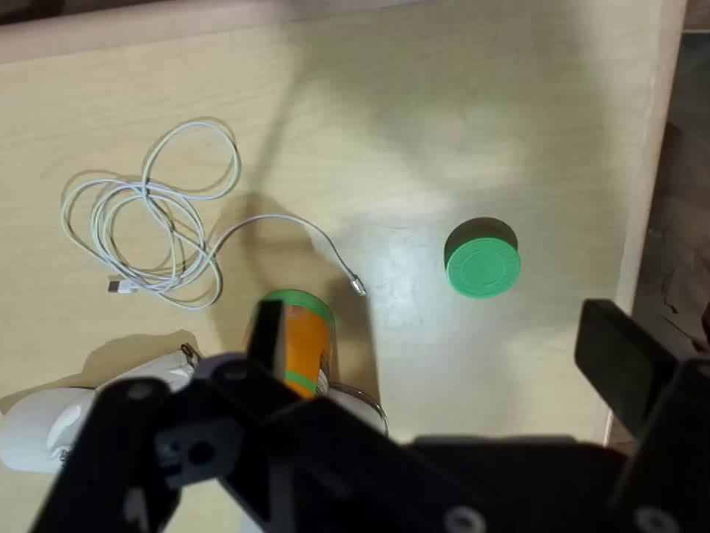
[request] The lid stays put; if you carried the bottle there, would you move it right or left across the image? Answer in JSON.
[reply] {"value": "right"}
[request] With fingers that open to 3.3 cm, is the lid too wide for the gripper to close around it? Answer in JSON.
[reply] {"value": true}
